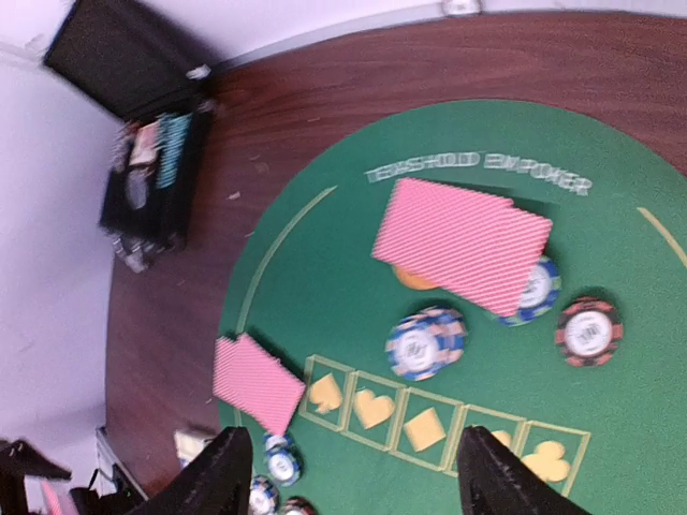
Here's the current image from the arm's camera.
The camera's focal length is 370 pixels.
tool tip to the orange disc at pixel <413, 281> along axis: 16.4 cm
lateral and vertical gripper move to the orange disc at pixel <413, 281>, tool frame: 4.4 cm to the right and 3.3 cm down
